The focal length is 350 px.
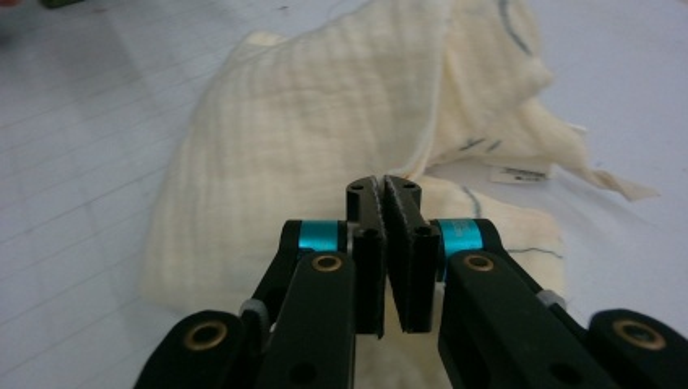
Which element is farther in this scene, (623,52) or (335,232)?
(623,52)

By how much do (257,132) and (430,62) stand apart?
61mm

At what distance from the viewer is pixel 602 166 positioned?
0.565 feet

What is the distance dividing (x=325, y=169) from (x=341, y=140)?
0.49 inches

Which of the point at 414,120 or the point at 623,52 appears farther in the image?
the point at 623,52

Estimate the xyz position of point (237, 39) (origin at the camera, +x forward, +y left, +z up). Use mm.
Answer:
(237, 71, 104)

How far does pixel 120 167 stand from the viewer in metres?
0.175

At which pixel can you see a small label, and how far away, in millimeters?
(521, 172), 170 millimeters

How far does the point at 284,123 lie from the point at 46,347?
120mm

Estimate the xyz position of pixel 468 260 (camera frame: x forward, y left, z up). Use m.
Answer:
(0.070, -0.025, -0.013)

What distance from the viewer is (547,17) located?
249 millimetres

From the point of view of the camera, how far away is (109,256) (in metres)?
0.148

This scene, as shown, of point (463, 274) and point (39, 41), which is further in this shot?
point (39, 41)

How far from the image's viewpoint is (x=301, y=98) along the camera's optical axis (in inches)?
4.72

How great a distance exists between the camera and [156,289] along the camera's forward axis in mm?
100

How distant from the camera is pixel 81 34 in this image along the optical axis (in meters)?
0.244

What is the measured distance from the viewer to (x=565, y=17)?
24.8 cm

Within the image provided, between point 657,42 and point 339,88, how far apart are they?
0.243 meters
